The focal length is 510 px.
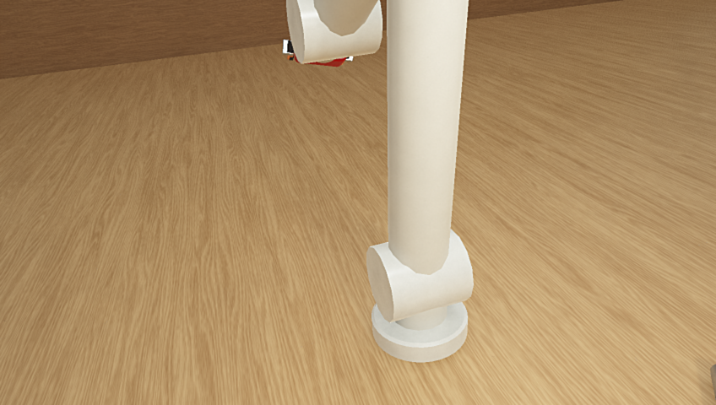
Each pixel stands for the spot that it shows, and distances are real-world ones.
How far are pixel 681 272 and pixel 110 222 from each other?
1.157m

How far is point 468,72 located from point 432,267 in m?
1.696

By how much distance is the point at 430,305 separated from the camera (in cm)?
68.7

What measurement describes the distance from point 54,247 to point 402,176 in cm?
86.5

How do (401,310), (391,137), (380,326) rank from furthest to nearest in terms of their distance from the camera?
(380,326), (401,310), (391,137)

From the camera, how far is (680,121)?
1.458 m

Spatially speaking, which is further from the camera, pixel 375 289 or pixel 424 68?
pixel 375 289

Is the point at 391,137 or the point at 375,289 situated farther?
the point at 375,289

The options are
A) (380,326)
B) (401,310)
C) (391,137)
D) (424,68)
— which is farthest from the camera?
(380,326)

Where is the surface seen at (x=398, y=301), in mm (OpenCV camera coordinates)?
(53, 129, 661)

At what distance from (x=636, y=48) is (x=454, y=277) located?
7.128 ft

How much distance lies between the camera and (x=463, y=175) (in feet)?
4.107

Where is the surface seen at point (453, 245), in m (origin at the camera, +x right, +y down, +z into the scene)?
(0.130, 0.059, 0.692)

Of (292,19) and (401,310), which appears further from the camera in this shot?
(292,19)

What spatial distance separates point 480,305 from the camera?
0.808m

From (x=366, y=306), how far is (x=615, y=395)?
37.1 cm

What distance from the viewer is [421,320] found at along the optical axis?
70.7 cm

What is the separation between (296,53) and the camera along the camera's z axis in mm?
777

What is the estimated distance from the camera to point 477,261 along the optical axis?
36.03 inches

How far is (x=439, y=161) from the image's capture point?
0.578 m

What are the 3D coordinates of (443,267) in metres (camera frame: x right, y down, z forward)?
(0.114, 0.087, 0.676)

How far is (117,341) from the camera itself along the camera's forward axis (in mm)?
799

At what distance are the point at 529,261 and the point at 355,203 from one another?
41.7 centimetres
